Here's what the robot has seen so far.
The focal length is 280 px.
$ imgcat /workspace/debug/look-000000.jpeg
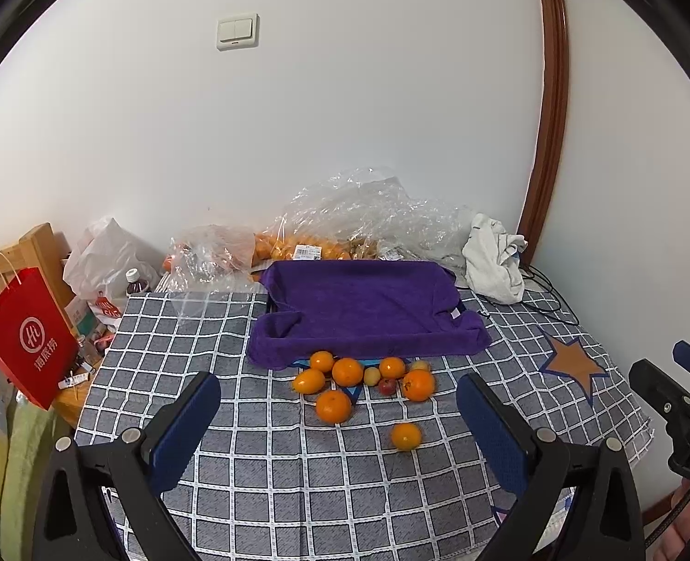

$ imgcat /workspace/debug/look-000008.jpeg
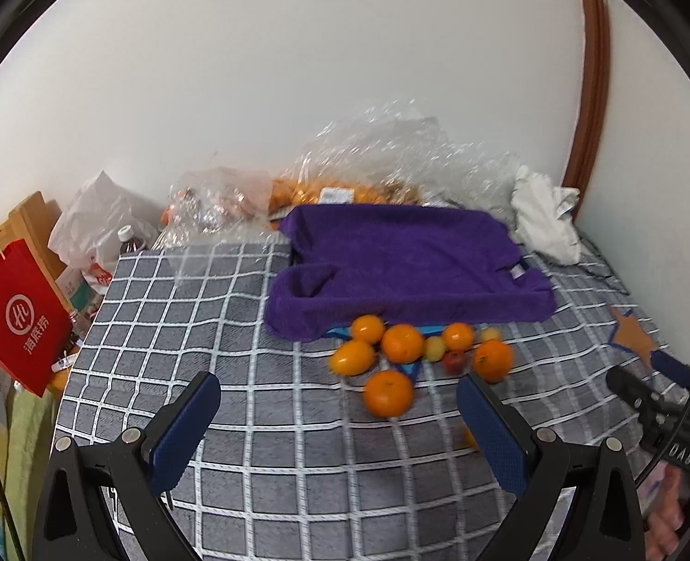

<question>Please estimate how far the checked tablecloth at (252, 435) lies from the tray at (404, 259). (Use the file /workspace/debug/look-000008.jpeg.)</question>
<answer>289 millimetres</answer>
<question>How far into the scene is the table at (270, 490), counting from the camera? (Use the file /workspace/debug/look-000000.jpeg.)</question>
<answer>228 millimetres</answer>
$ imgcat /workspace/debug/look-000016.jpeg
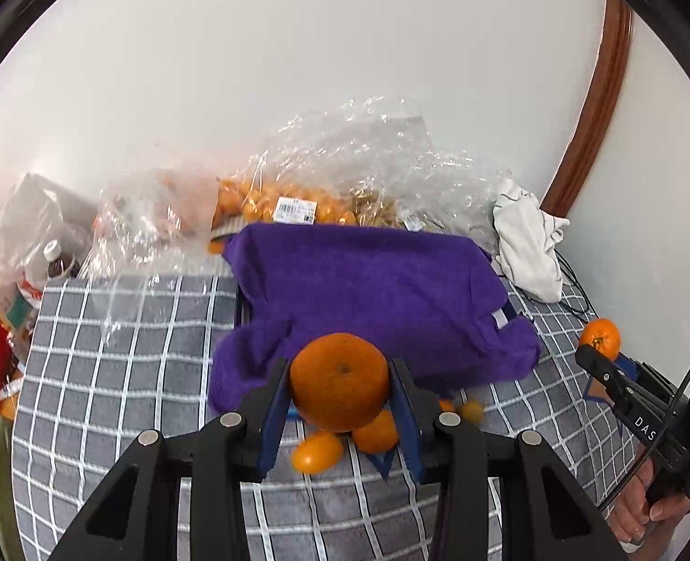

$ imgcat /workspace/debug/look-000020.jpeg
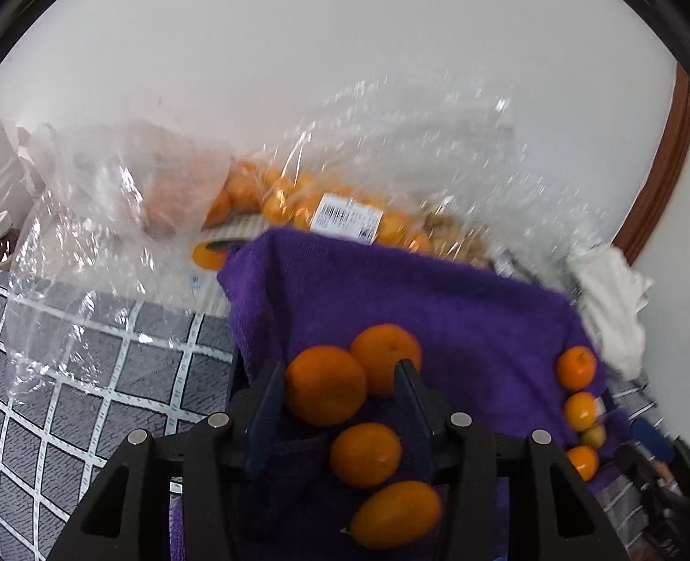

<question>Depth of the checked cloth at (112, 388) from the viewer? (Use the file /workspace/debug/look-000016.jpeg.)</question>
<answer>187 millimetres</answer>
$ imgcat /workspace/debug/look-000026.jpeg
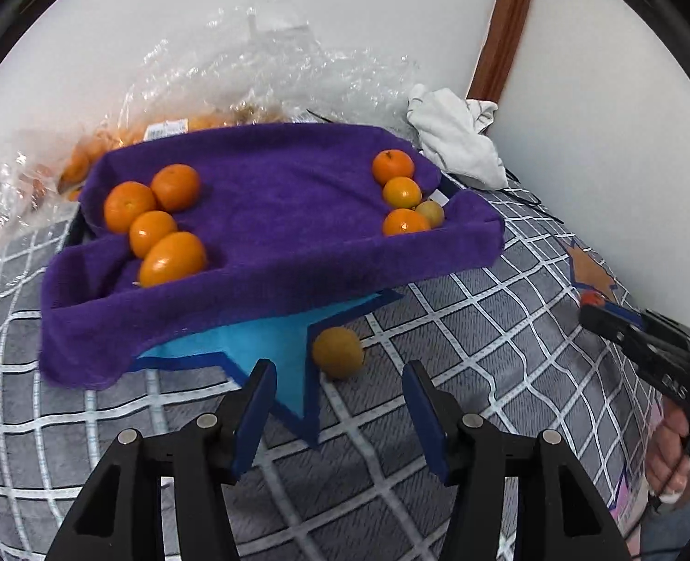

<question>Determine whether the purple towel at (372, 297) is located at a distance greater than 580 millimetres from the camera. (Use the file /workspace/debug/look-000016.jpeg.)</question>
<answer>no</answer>
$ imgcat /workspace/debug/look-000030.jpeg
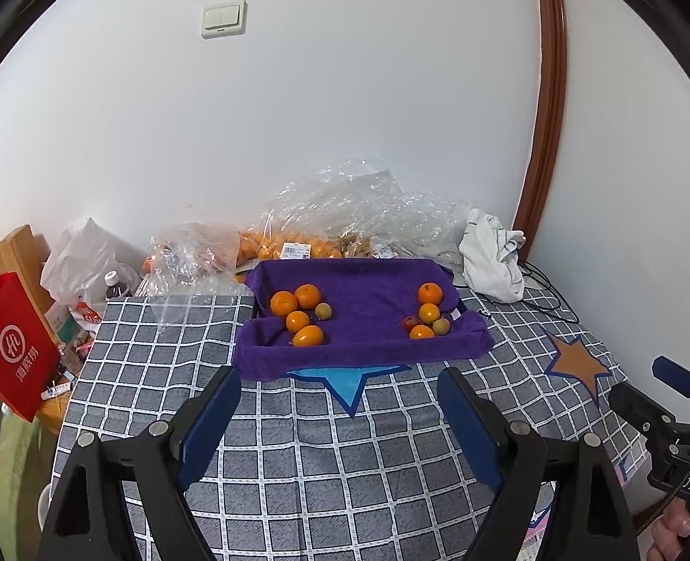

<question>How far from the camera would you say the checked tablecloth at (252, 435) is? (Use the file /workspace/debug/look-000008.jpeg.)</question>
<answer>201 millimetres</answer>
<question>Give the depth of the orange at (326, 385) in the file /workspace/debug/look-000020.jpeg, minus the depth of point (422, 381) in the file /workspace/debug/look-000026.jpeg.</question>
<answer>24 millimetres</answer>
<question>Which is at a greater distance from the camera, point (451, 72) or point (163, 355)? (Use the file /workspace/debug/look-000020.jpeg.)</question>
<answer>point (451, 72)</answer>
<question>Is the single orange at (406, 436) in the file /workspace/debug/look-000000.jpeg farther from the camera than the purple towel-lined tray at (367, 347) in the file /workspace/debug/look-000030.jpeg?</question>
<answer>no</answer>
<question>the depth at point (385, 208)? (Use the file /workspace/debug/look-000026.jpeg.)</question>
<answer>237 millimetres</answer>
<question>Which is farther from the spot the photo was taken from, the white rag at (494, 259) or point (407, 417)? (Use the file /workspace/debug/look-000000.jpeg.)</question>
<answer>the white rag at (494, 259)</answer>
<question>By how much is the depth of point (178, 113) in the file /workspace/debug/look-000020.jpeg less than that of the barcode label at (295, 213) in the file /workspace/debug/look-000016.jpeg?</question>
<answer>140 millimetres</answer>
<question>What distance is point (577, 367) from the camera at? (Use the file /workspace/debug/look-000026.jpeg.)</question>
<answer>171 millimetres</answer>
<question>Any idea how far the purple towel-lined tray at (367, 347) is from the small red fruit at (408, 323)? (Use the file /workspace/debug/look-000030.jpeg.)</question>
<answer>97 millimetres</answer>
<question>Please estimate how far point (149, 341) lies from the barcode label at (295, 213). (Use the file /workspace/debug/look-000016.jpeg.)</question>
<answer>256 millimetres</answer>
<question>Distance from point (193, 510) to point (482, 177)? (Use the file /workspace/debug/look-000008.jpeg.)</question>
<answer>671 millimetres</answer>
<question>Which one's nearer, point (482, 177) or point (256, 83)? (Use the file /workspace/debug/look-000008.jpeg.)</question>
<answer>point (256, 83)</answer>
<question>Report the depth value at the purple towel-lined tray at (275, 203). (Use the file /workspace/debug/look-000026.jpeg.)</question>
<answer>220 millimetres</answer>
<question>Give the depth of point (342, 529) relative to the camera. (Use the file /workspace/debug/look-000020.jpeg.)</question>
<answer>90 millimetres</answer>
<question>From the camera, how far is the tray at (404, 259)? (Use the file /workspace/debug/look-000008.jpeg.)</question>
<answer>385 millimetres</answer>
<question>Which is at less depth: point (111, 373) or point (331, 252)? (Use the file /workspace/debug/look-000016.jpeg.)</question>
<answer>point (111, 373)</answer>
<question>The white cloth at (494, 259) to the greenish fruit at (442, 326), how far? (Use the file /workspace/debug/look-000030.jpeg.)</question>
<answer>202 millimetres</answer>
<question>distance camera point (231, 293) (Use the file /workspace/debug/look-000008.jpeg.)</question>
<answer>320 millimetres</answer>
